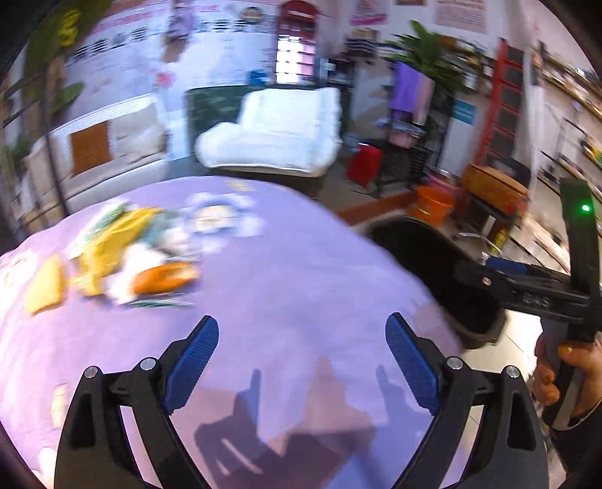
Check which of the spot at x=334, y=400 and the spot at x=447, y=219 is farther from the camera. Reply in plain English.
From the camera's viewpoint, the farther of the spot at x=334, y=400 and the spot at x=447, y=219 is the spot at x=447, y=219.

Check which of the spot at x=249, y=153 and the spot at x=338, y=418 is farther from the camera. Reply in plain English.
From the camera's viewpoint, the farther of the spot at x=249, y=153 and the spot at x=338, y=418 is the spot at x=249, y=153.

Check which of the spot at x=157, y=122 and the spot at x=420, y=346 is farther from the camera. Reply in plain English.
From the camera's viewpoint, the farther of the spot at x=157, y=122 and the spot at x=420, y=346 is the spot at x=157, y=122.

